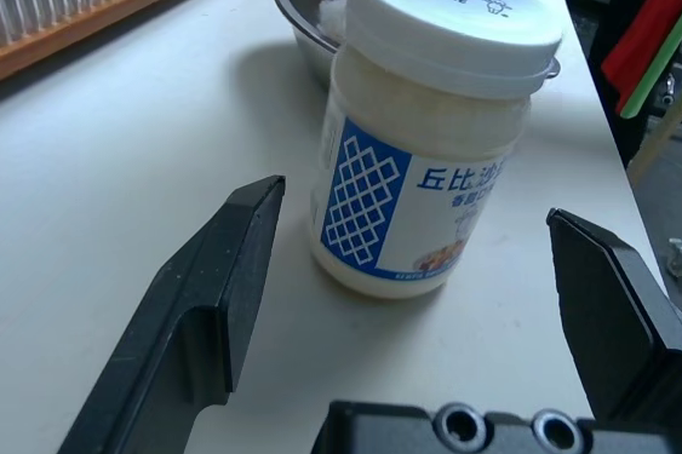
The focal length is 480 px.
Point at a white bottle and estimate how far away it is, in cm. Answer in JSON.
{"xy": [442, 61], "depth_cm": 12.0}
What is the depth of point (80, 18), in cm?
25.6
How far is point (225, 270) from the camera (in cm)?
7.3
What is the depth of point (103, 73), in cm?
26.1
